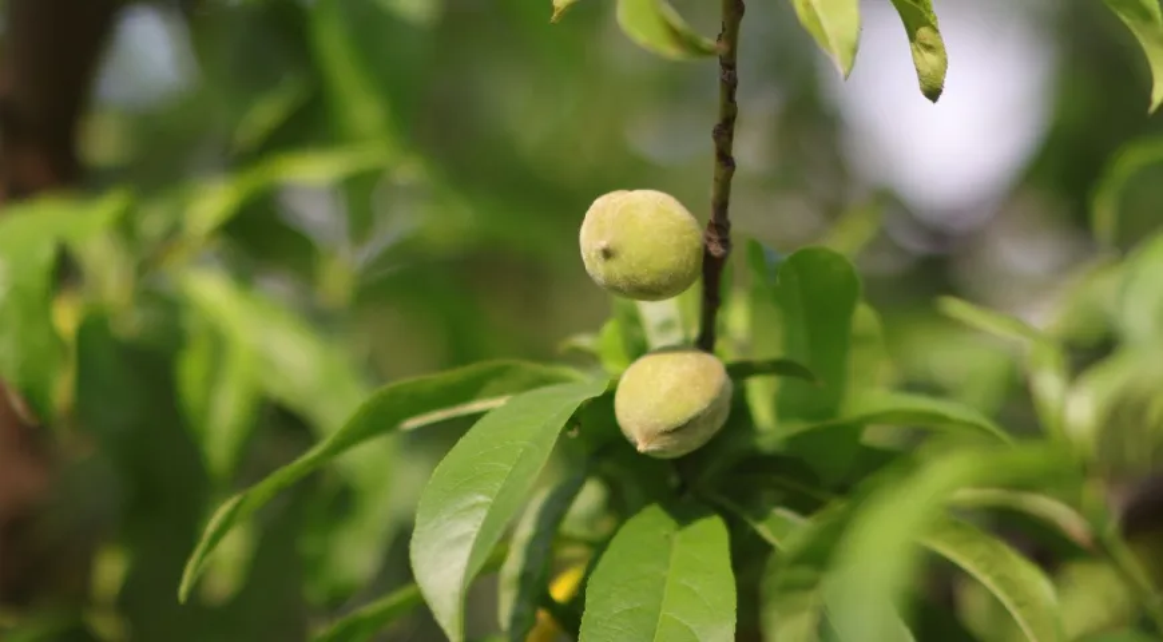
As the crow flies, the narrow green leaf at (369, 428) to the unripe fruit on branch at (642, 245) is 8 centimetres.
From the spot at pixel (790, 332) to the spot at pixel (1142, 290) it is 12 centimetres.
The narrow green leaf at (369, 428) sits 46 centimetres from the camera.
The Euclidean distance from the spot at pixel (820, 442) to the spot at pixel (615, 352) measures 6 centimetres.
